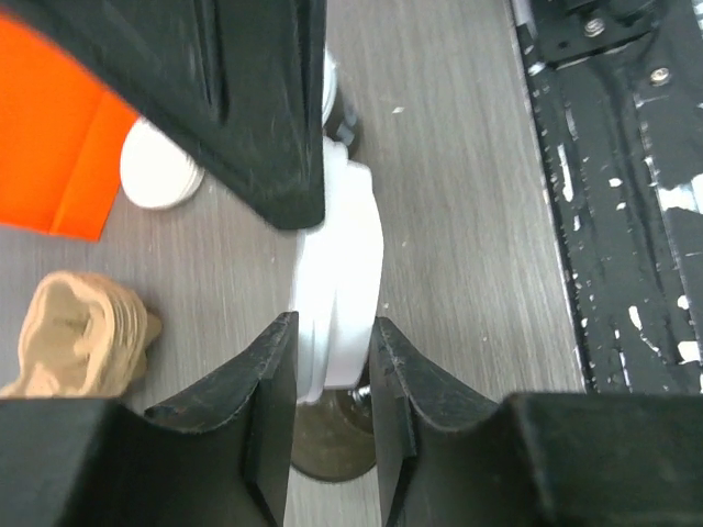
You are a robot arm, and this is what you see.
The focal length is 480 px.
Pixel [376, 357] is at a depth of 4.4 inches.
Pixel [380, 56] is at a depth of 15.8 inches.
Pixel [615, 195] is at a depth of 12.4 inches.
